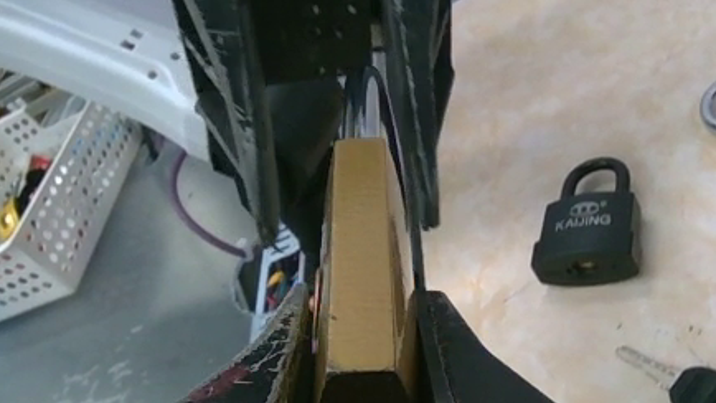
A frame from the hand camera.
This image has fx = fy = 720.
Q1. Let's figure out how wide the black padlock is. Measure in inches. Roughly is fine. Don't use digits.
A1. two inches

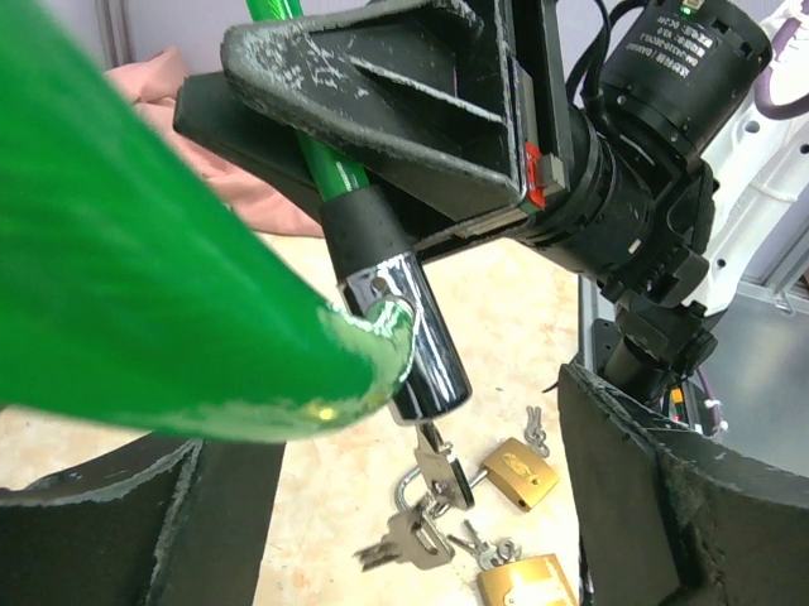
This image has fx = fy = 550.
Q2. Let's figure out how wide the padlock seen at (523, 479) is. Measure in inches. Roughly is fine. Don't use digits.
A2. two inches

